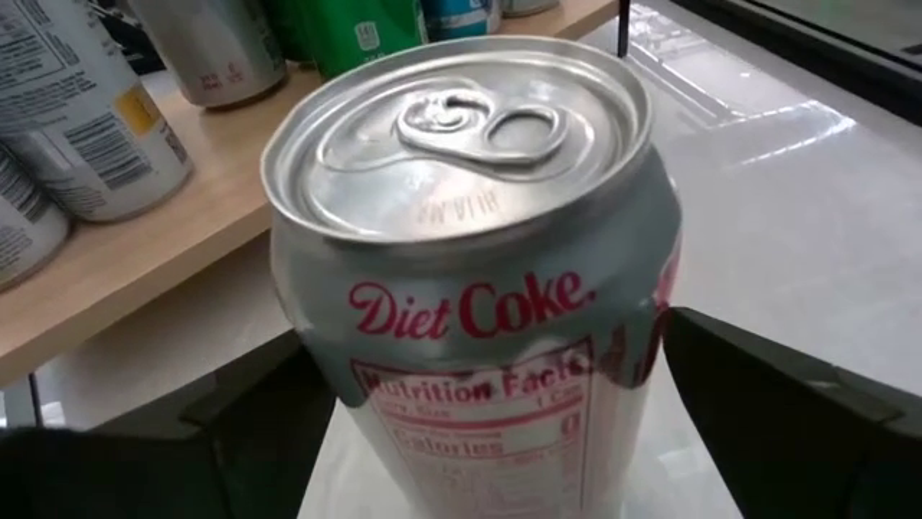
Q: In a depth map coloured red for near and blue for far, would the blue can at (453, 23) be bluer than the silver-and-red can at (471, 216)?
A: yes
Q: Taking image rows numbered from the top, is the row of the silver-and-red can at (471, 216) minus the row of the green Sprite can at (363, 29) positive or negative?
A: positive
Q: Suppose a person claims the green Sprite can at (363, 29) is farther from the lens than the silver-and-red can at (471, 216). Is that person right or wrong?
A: right
